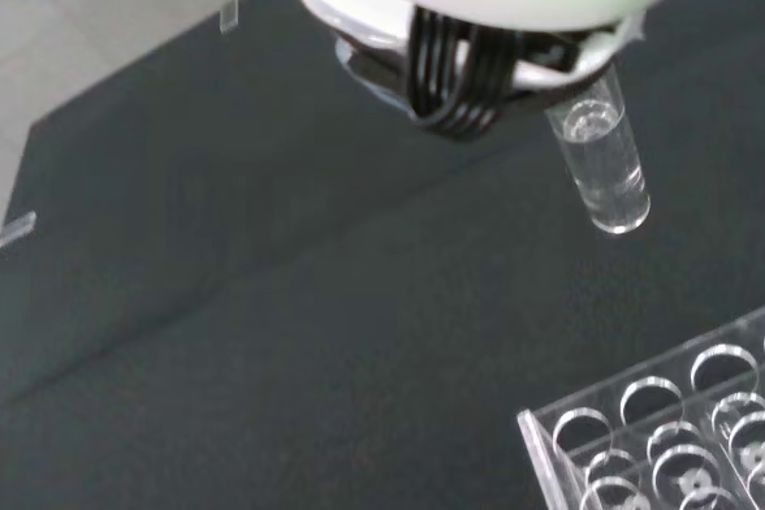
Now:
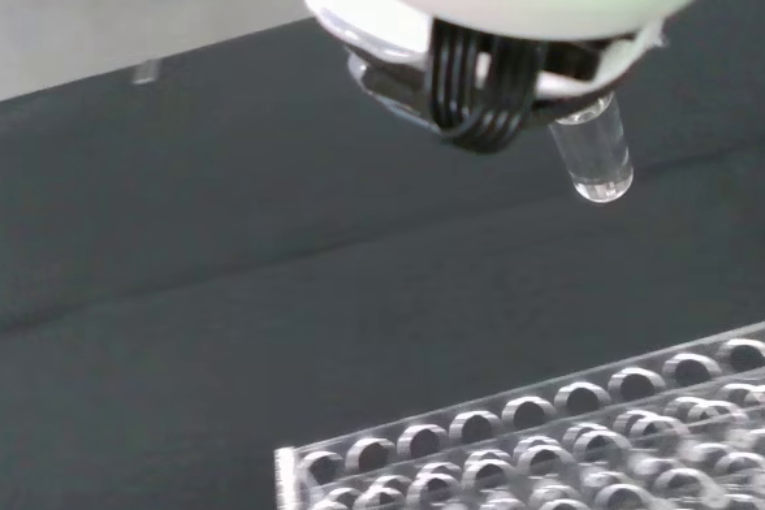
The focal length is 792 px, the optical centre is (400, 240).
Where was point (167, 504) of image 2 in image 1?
[380, 495]
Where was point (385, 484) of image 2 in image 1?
[658, 430]
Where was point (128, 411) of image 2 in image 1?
[305, 393]
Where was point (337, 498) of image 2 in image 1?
[602, 459]
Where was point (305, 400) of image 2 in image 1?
[512, 342]
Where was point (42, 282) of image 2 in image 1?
[175, 269]
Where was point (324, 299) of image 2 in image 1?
[500, 218]
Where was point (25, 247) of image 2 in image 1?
[148, 236]
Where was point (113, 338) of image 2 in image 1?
[267, 314]
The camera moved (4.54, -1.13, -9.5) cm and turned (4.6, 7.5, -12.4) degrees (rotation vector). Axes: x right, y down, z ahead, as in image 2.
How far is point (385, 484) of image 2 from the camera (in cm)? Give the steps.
Same point in image 1: (658, 430)
Lens distortion: small
Without the rotation = (658, 430) rotated by (-4.6, -7.5, 12.4) degrees = (500, 532)
Shift in x = 500 − 385 = 115 px
Pixels from centre = 500 − 400 = 100 px
Depth = (focal length × move right − pixels from centre × move ahead) / shift = (792 × 4.54 − 100 × (-9.5)) / 115 = (3595.68 − (-950)) / 115 = 4545.68 / 115 = 39.5 cm
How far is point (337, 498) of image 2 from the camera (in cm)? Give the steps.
Same point in image 1: (602, 459)
Lens distortion: small
Without the rotation = (602, 459) rotated by (-4.6, -7.5, 12.4) degrees = (441, 551)
Shift in x = 441 − 337 = 104 px
Pixels from centre = 441 − 400 = 41 px
Depth = (focal length × move right − pixels from centre × move ahead) / shift = (792 × 4.54 − 41 × (-9.5)) / 104 = (3595.68 − (-389.5)) / 104 = 3985.18 / 104 = 38.3 cm
